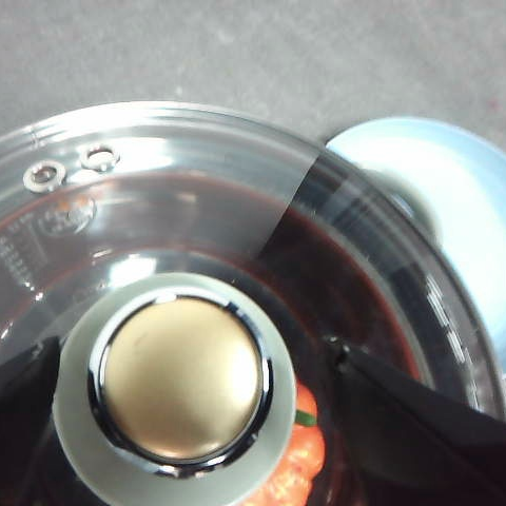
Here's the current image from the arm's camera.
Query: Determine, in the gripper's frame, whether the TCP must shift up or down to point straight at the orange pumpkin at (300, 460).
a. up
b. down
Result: b. down
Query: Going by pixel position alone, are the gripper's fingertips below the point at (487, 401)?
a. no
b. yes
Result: a. no
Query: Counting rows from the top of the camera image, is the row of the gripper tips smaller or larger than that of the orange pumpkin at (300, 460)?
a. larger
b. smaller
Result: b. smaller
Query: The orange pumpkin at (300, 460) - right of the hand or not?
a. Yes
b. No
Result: a. Yes
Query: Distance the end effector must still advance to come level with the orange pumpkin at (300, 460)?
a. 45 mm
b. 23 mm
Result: a. 45 mm
